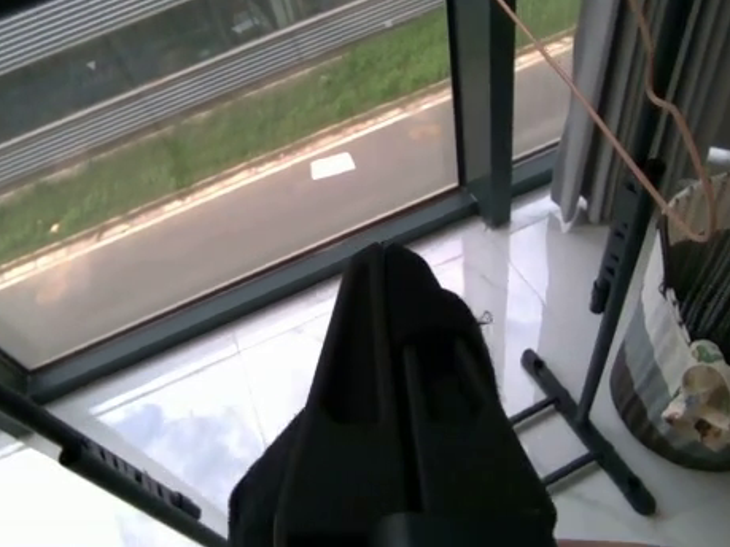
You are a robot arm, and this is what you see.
> How far back from the lens is the spot at (427, 218)? No need to be exact.
About 149 cm.
> How far back from the lens is the spot at (66, 267)? No need to be exact.
About 123 cm.
> How far back from the lens is the spot at (5, 205)? No need to be exact.
About 107 cm.
> How far back from the lens is the spot at (180, 159)? No need to be exact.
About 116 cm.
> How far back from the lens is the spot at (436, 128)? No need to be exact.
About 139 cm.
> How far back from the lens is the spot at (150, 269)? No need to be exact.
About 133 cm.
> Guess how far the spot at (481, 255) is from the lens. No need to be exact.
Looks like 145 cm.
